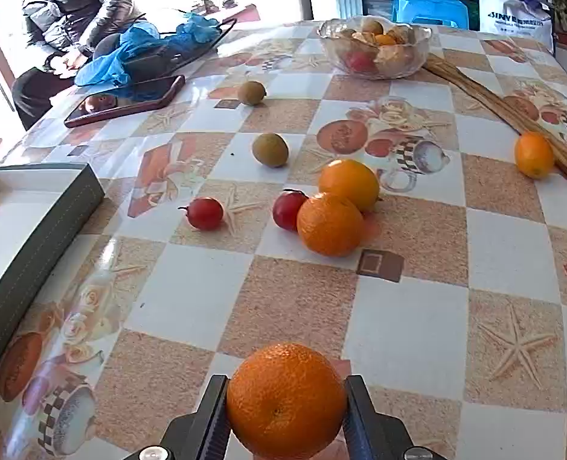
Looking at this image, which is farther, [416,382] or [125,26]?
[125,26]

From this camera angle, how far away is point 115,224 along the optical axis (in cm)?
26.7

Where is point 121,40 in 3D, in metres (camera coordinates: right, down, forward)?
(-0.231, -0.285, 0.458)

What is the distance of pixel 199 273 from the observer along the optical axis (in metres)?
0.222

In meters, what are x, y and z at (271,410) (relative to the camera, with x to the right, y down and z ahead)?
(-0.003, 0.048, 0.091)

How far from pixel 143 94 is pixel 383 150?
30.7 cm

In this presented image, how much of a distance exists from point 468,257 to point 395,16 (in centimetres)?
141.2

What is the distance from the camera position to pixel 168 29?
0.512 metres

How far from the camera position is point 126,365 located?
0.608 ft

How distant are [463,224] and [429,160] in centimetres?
6.9

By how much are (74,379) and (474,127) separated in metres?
0.364

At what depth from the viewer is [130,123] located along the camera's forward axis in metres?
0.388

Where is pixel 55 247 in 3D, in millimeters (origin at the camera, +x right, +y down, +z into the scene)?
(-174, 7, 246)

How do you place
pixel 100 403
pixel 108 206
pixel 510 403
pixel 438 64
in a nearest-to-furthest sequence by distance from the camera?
pixel 510 403
pixel 100 403
pixel 108 206
pixel 438 64

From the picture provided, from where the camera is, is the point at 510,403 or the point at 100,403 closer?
the point at 510,403

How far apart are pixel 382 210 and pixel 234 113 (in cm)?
19.0

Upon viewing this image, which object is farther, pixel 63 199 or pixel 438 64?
pixel 438 64

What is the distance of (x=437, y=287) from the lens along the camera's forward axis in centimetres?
19.3

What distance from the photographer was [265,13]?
130.5cm

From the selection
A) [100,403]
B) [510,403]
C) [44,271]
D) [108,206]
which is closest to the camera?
[510,403]

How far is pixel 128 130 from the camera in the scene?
37.5 centimetres

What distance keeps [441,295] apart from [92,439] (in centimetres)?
20.6

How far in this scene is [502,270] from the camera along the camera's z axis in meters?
0.193
